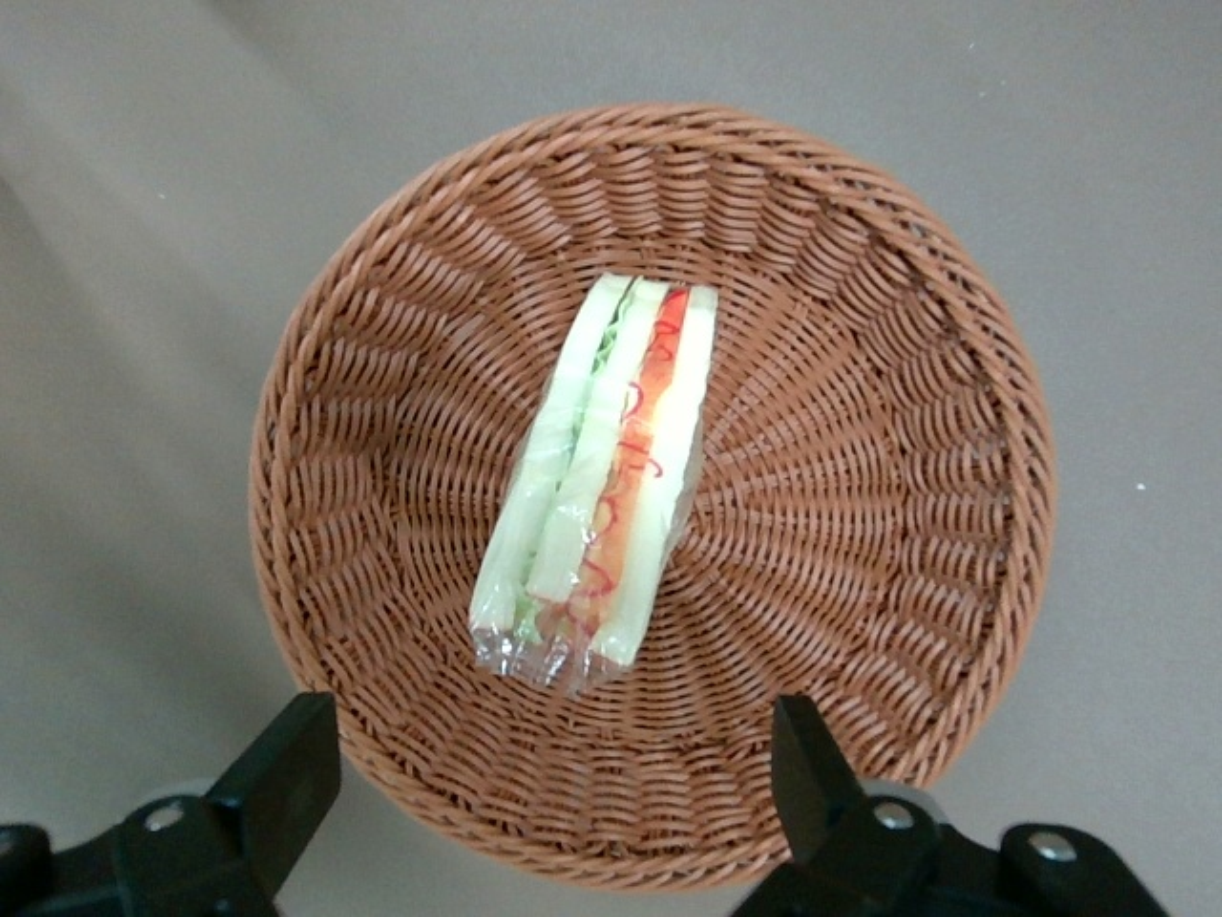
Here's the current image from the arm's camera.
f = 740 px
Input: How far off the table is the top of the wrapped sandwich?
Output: 135 mm
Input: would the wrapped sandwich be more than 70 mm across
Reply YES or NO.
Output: NO
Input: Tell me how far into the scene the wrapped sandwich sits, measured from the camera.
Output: 216 mm
